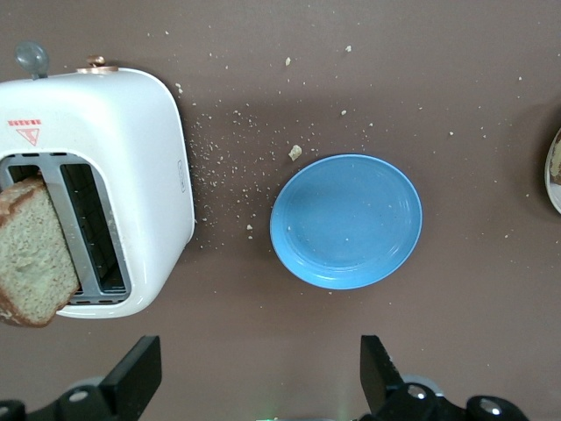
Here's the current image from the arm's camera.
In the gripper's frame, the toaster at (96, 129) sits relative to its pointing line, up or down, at 12 cm up.
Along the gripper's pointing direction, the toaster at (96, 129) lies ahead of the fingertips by 10 cm.
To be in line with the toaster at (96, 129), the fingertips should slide 13 cm to the left.
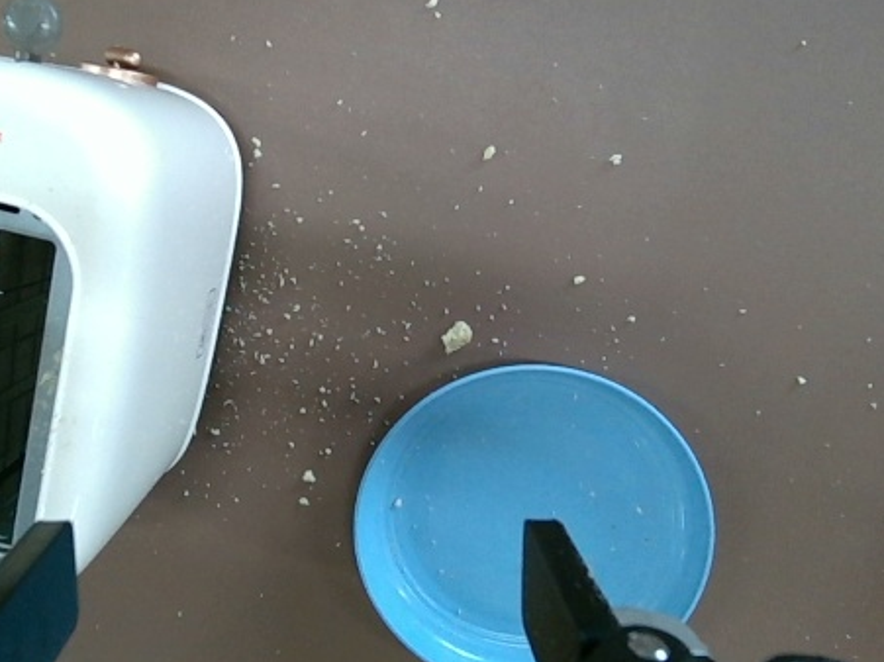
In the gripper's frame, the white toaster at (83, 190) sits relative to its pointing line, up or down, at 7 cm up.
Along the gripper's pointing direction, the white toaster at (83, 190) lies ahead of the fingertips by 11 cm.
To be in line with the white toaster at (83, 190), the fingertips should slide 9 cm to the left.
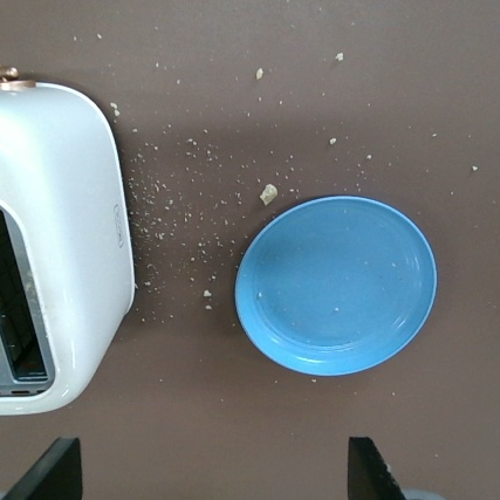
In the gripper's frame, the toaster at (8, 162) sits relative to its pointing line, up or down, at 12 cm up.
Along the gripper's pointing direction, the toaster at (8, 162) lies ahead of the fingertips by 10 cm.
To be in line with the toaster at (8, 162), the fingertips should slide 12 cm to the left.
